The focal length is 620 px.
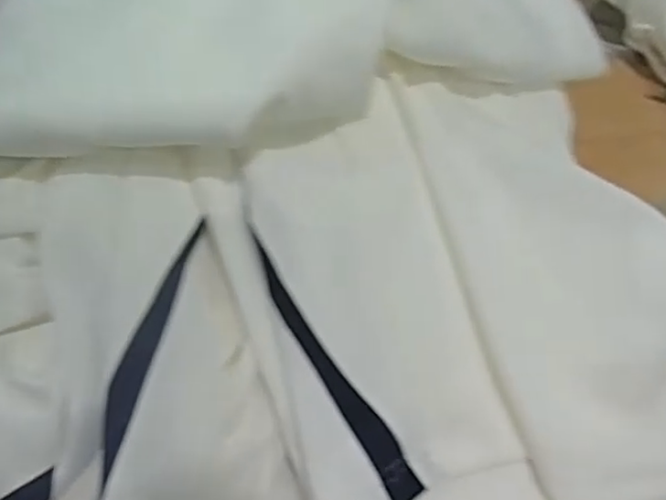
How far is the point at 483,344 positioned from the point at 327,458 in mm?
108

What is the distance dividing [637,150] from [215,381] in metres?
0.393

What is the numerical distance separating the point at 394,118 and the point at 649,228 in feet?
0.513

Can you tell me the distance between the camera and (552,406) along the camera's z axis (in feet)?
1.160

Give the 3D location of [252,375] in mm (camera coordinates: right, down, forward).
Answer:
(-47, 71, 344)

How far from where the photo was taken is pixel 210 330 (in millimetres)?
334

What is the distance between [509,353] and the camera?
358 millimetres

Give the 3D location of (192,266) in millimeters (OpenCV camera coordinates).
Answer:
(-78, 9, 330)

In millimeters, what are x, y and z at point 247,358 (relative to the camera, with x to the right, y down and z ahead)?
(-50, 61, 343)

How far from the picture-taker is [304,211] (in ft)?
1.125

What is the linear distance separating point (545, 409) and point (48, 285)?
282 mm

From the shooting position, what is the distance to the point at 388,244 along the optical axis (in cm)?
35.9

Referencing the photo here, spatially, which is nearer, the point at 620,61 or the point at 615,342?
the point at 615,342

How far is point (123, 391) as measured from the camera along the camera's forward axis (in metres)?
0.308

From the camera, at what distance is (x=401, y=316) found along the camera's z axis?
0.355 m

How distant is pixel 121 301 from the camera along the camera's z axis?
1.048 feet

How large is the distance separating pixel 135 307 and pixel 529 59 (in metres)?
0.286

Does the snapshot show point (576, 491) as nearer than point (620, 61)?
Yes

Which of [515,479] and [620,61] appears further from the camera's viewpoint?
[620,61]

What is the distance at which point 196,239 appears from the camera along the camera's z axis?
332mm

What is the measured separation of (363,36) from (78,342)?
21.4 cm
